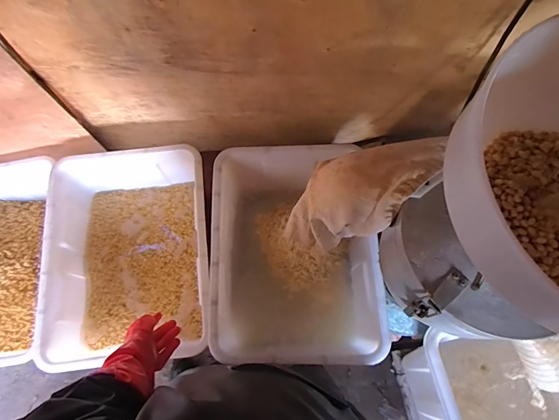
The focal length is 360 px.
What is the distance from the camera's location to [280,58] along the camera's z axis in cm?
82.8

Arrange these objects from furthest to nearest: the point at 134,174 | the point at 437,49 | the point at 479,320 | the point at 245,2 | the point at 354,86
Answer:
the point at 134,174 → the point at 354,86 → the point at 437,49 → the point at 245,2 → the point at 479,320

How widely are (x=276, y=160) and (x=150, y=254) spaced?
1.589 feet

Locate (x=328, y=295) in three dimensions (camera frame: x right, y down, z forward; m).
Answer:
(0.144, 0.255, 1.075)

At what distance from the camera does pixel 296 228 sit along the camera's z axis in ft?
2.968

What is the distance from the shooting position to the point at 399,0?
0.670 m

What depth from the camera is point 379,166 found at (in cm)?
63.5

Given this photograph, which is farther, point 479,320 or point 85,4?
point 85,4

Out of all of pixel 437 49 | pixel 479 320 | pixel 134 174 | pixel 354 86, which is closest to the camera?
pixel 479 320

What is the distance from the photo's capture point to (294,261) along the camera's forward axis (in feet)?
3.570

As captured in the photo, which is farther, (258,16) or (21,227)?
(21,227)

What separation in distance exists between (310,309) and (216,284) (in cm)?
31.2

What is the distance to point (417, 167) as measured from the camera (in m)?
0.623

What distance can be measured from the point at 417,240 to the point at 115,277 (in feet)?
2.933

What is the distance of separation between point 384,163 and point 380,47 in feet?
1.058

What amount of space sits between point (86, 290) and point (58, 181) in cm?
32.7

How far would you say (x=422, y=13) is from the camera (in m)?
0.697

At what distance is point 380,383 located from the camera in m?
1.378

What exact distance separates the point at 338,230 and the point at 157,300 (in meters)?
0.626

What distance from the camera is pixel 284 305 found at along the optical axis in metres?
1.075

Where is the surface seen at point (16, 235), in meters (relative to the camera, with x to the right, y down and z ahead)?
(-0.823, 0.079, 1.121)

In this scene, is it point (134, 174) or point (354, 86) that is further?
point (134, 174)

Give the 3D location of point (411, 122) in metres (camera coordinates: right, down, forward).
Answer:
(0.413, -0.275, 1.139)
